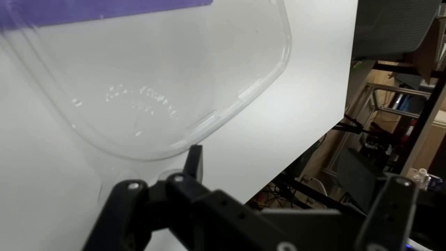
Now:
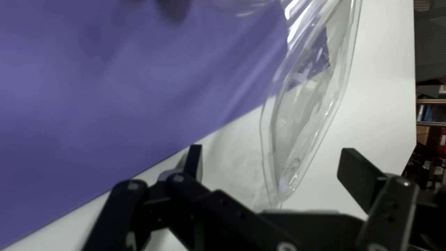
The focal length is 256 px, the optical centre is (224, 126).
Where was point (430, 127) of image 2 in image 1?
[402, 116]
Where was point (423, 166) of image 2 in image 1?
[386, 151]
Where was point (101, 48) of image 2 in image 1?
out of view
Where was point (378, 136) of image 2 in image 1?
[286, 96]
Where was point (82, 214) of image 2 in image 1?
out of view
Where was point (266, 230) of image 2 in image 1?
on the gripper
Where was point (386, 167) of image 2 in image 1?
[295, 129]
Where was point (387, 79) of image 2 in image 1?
[309, 40]
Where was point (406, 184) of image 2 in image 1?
on the gripper
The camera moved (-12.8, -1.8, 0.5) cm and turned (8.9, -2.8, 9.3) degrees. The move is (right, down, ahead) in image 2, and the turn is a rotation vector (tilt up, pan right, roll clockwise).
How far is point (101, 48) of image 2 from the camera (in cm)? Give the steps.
Match in image 1: out of view, so can't triangulate
Depth by eye ≈ 12.5 cm
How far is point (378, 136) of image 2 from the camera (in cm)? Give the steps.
Match in image 1: (286, 96)
Lens distortion: small
With the camera's turn undone = (286, 96) rotated by (-8.9, 2.8, -9.3) degrees = (296, 125)
Shift in x = 296 - 378 = -82 px
Pixels from centre = 296 - 224 = 72 px
Depth = (focal length * move right - pixels from centre * move ahead) / shift = (256 * (-12.8) - 72 * 0.5) / (-82) = (-3276.8 - 36) / (-82) = -3312.8 / (-82) = 40.4 cm
